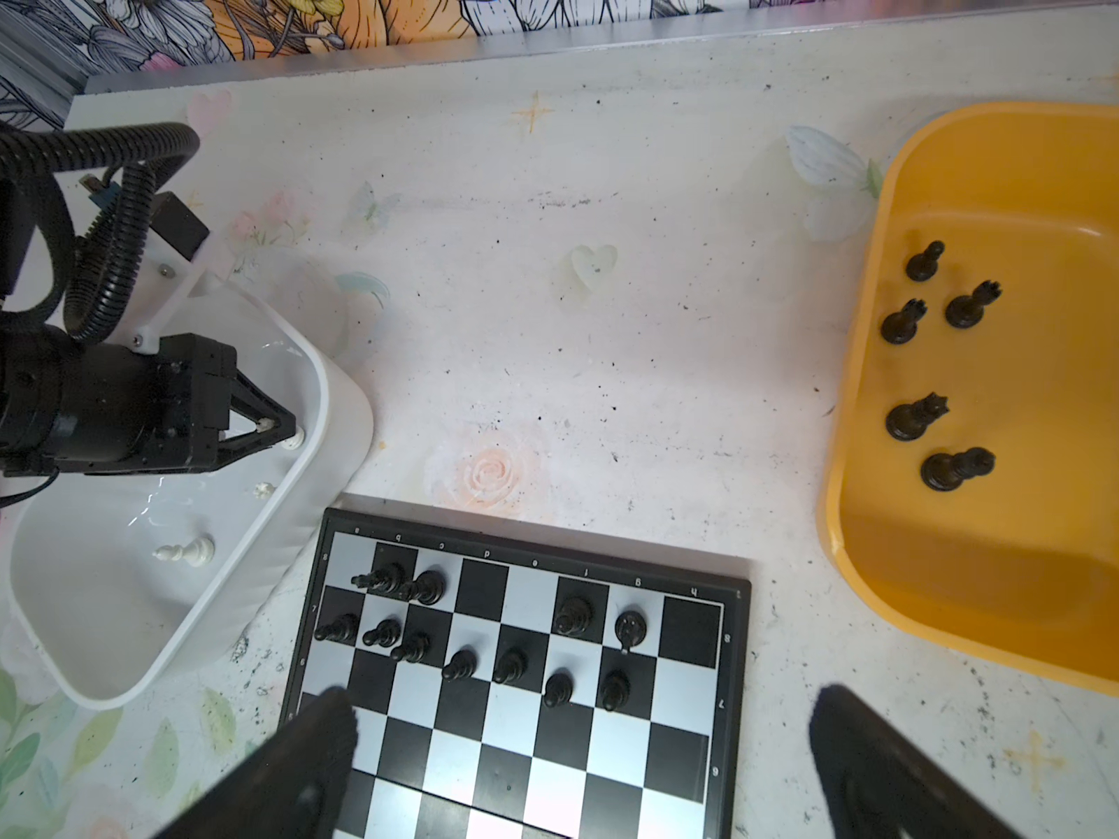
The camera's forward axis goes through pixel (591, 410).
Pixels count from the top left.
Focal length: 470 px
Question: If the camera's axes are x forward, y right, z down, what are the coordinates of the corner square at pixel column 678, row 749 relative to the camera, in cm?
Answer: [25.4, 5.1, 15.5]

